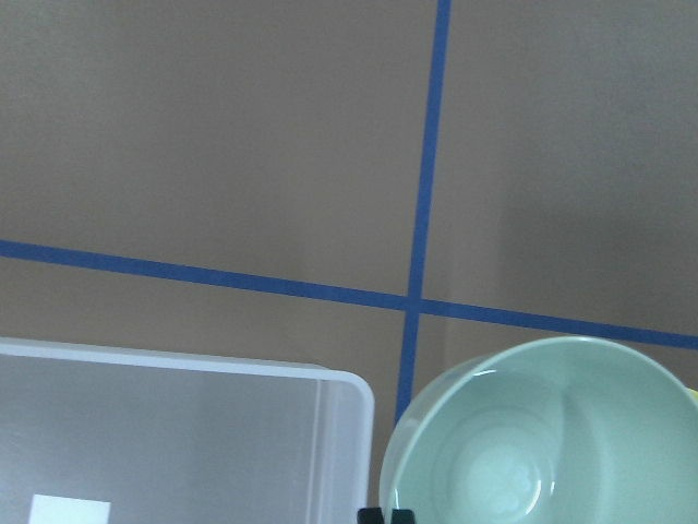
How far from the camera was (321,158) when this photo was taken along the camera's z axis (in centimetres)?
34.4

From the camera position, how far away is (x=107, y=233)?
1.046 ft

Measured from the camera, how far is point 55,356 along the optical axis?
1.009 feet

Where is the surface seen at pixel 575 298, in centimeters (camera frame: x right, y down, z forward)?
(16.2, 2.4, 36.5)

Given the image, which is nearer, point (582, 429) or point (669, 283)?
point (582, 429)

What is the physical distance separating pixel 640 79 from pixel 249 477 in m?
0.404

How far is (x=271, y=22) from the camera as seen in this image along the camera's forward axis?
345mm

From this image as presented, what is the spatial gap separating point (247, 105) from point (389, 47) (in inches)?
4.30

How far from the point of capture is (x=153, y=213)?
324 mm

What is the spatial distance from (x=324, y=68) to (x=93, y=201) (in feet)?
0.575

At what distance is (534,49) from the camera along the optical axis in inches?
14.77

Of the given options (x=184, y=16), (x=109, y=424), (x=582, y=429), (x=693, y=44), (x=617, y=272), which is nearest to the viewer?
(x=582, y=429)

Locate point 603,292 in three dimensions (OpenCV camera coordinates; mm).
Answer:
(185, 20, 369)

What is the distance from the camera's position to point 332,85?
1.144ft

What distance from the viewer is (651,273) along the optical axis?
0.376 meters

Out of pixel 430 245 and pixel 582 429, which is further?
pixel 430 245

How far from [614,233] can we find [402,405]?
0.660 ft

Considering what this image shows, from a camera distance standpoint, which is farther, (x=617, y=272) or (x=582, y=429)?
(x=617, y=272)

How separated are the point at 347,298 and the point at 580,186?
192 millimetres

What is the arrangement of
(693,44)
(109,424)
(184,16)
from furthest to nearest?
(693,44) > (184,16) > (109,424)

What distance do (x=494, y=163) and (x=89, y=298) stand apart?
0.935 ft

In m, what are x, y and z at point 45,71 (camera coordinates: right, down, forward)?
(-0.193, -0.123, 0.320)

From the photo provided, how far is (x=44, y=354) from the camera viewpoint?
307mm
